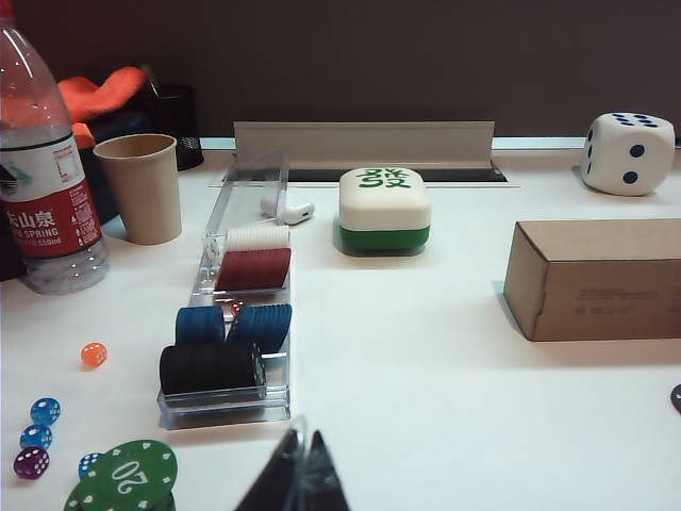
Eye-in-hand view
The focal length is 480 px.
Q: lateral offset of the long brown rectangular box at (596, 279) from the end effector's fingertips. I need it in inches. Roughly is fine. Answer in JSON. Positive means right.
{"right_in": 7}
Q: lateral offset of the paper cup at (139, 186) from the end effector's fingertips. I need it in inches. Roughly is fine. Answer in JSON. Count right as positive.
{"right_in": -7}
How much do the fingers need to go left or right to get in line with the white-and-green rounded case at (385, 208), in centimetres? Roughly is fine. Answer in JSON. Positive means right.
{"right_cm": 4}
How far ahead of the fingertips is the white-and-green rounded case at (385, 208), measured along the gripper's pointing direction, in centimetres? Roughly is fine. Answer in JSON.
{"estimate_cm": 34}
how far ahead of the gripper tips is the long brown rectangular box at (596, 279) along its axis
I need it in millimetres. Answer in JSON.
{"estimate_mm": 217}
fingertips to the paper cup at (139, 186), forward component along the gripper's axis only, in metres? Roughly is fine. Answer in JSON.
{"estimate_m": 0.36}
